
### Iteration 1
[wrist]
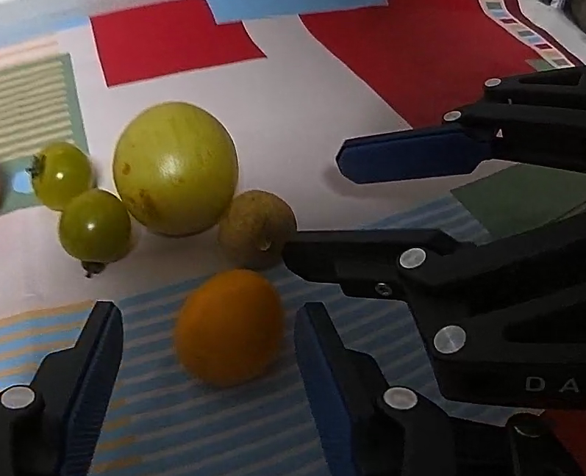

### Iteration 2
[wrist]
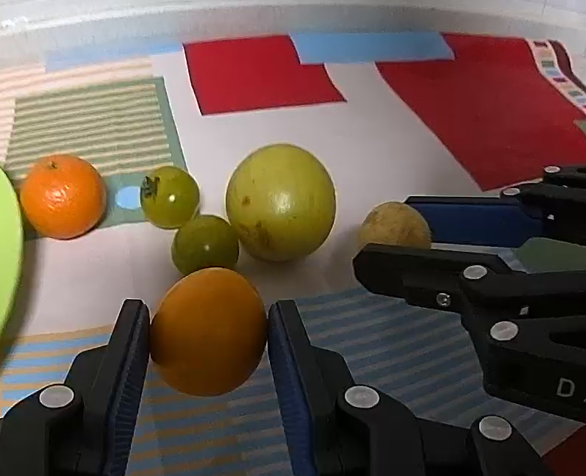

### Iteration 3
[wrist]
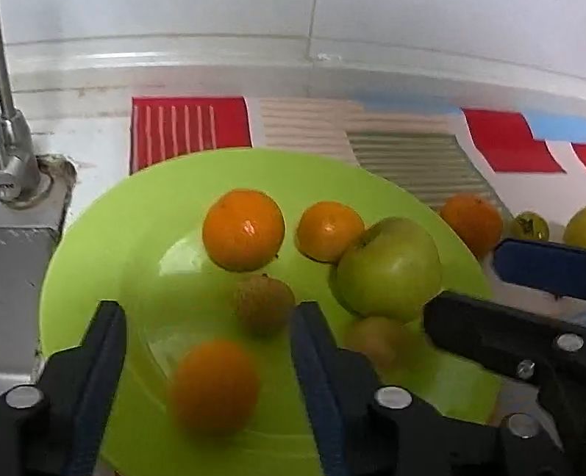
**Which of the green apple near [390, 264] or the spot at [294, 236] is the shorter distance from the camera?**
In this photo, of the green apple near [390, 264] and the spot at [294, 236], the one closer to the camera is the green apple near [390, 264].

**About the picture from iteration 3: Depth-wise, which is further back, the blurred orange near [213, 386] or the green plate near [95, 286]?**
As for the blurred orange near [213, 386] and the green plate near [95, 286], the farther away is the green plate.

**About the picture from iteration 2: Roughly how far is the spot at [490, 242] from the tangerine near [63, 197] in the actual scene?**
The tangerine near [63, 197] lies at a distance from the spot at [490, 242] of about 0.181 metres.

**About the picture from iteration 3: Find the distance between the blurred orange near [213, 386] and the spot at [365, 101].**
A straight line from the blurred orange near [213, 386] to the spot at [365, 101] would be 0.292 metres long.

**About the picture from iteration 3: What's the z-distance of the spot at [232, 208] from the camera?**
The spot at [232, 208] has a depth from the camera of 0.211 metres.

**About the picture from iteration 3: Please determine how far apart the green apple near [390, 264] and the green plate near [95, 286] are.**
The direct distance between the green apple near [390, 264] and the green plate near [95, 286] works out to 0.131 metres.

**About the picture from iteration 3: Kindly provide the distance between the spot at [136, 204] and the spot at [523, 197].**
The distance from the spot at [136, 204] to the spot at [523, 197] is 0.296 metres.

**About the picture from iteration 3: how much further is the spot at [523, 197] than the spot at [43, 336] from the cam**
The range offset of the spot at [523, 197] beyond the spot at [43, 336] is 0.178 metres.

